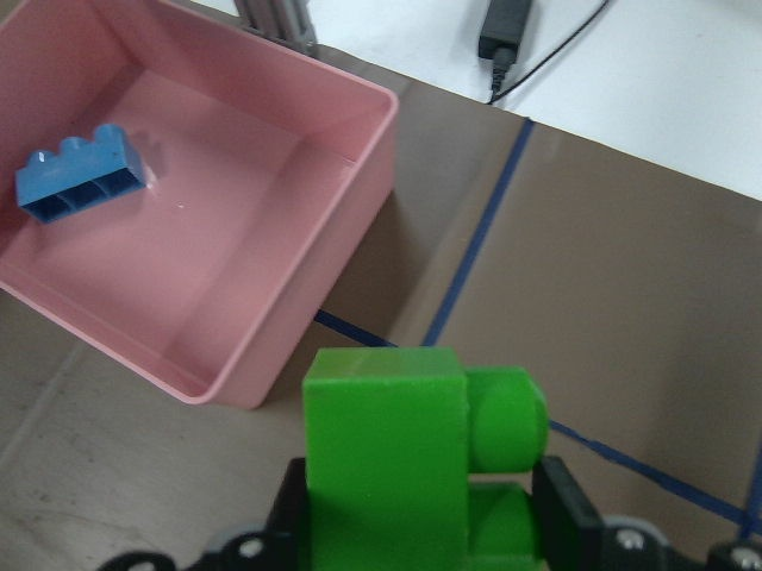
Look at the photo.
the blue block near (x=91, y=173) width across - 5.8 centimeters
